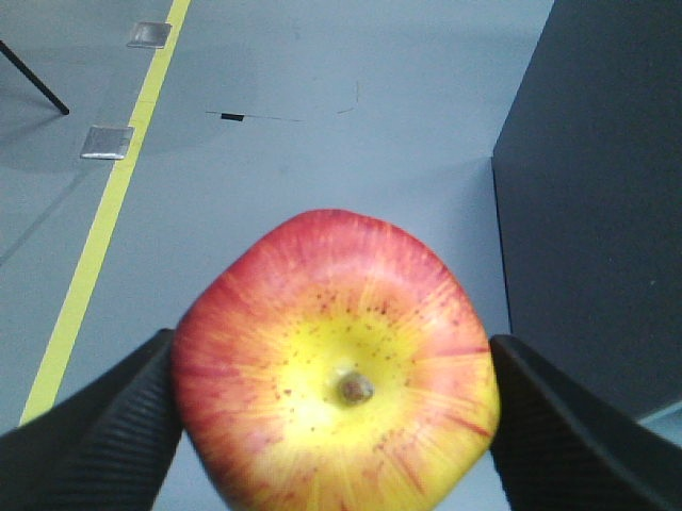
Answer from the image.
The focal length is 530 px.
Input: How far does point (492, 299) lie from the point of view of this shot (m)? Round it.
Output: 1.21 m or so.
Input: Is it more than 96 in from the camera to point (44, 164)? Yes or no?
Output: no
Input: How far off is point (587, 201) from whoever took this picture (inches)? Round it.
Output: Point (587, 201) sits about 32 in away.
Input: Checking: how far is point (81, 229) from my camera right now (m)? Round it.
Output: It's roughly 1.29 m from the lens.
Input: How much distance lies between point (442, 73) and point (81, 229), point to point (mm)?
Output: Best guess: 1101 mm.
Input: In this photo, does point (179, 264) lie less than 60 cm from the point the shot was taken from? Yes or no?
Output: no
